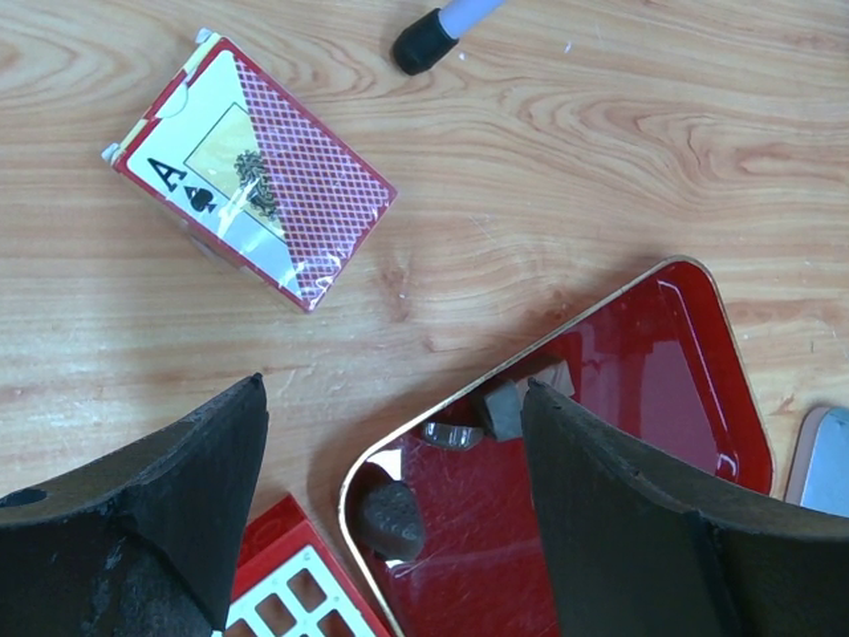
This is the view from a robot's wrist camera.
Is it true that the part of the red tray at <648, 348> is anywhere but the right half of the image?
no

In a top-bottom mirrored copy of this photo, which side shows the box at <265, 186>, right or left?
left

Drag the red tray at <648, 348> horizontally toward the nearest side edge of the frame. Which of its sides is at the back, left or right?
left

